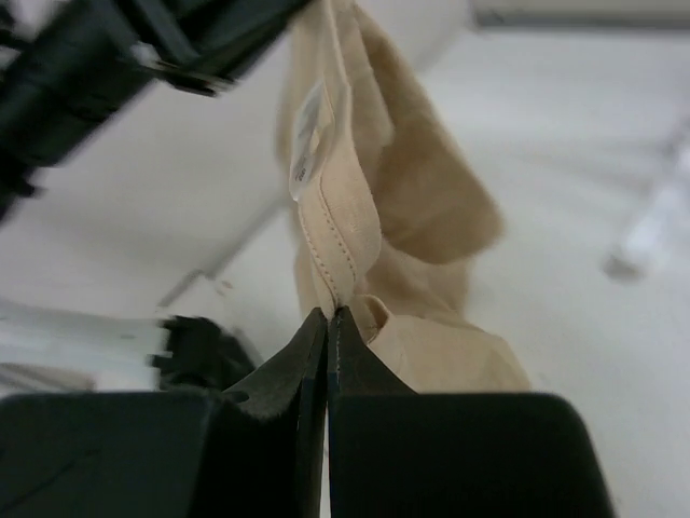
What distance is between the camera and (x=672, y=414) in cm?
34.0

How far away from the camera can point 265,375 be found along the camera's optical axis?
0.09 m

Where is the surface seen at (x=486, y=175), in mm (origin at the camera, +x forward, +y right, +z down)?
(589, 194, -120)

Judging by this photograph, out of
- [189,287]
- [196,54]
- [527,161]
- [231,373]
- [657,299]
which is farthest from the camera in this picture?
[189,287]

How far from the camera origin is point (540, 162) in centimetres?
55.6

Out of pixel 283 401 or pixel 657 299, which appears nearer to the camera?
pixel 283 401

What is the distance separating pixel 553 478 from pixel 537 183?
568 mm

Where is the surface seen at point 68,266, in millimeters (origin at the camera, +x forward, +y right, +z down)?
(655, -433, 6)

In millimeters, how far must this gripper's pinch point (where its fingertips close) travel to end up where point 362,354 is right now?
49

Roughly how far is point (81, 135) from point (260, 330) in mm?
419

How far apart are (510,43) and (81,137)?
73.2 centimetres

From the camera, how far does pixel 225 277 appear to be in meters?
0.75

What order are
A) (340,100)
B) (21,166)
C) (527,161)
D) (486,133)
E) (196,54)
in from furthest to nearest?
(486,133) > (527,161) > (21,166) > (196,54) > (340,100)

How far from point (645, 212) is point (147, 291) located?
2.404 feet

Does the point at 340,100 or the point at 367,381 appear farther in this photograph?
the point at 340,100

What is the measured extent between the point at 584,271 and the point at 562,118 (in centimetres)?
25.4

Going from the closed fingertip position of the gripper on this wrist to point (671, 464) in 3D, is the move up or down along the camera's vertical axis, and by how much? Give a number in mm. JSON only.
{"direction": "down", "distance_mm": 136}

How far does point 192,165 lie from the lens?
69.5 centimetres

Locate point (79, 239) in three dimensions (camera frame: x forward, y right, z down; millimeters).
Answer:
(648, -411, -35)

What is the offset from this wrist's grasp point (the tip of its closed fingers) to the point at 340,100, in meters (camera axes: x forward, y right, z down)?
(0.009, 0.003, -0.079)

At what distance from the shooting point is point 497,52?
746mm

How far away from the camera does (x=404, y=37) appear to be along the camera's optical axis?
0.81 meters

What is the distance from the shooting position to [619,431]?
1.151ft

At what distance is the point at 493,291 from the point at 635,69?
380mm

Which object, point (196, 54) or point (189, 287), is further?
point (189, 287)

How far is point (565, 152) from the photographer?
0.55 m

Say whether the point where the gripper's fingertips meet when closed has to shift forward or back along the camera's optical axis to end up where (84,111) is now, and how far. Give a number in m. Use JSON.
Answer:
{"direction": "forward", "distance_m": 0.089}
